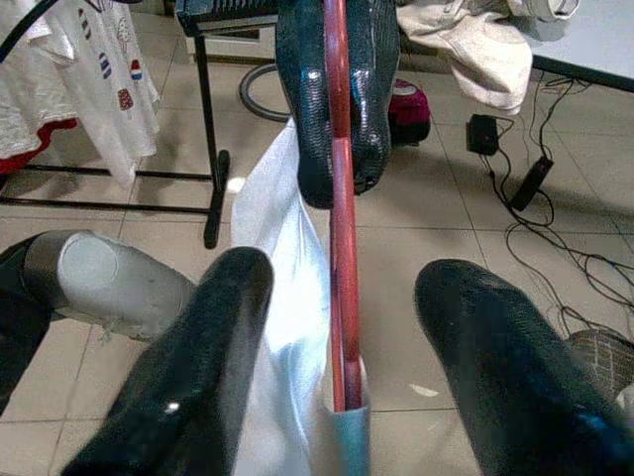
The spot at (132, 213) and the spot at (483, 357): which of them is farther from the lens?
the spot at (132, 213)
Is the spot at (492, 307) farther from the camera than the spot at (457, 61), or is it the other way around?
the spot at (457, 61)
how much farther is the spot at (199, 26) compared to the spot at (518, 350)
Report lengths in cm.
7.8 cm
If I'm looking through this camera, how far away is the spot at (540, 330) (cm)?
6.7 cm
